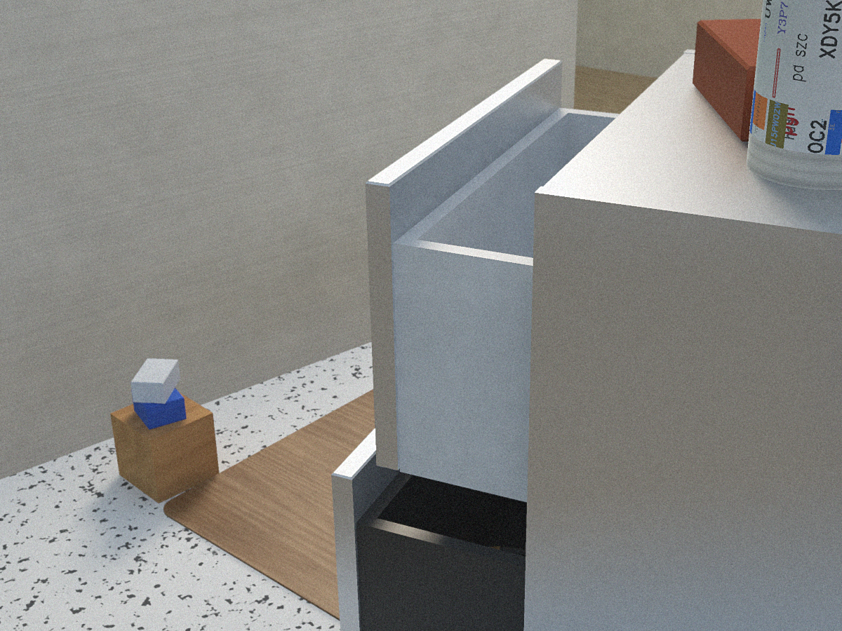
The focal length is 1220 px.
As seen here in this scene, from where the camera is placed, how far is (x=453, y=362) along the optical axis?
0.564 meters

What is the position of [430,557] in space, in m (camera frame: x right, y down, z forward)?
(0.005, 0.123, 0.619)

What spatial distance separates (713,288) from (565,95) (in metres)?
0.973

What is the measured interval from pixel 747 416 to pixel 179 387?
2.646 feet

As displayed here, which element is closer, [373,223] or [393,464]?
[373,223]

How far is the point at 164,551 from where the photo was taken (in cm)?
83.0

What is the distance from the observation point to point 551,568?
57.2 centimetres

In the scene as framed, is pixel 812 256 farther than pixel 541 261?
No

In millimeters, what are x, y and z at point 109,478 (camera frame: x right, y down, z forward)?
(-233, 122, 912)

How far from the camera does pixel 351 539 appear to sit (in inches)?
24.99

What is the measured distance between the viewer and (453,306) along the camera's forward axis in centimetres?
55.1

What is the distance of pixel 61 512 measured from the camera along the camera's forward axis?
2.864 ft

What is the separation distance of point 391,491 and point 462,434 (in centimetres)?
9.4

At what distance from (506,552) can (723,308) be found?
19.0 centimetres

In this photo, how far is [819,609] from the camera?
0.519 meters

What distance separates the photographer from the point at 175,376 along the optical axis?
88.6cm

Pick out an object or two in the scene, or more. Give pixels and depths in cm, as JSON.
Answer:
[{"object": "block", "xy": [165, 451], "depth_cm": 87.1}]

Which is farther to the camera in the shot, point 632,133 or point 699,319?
point 632,133
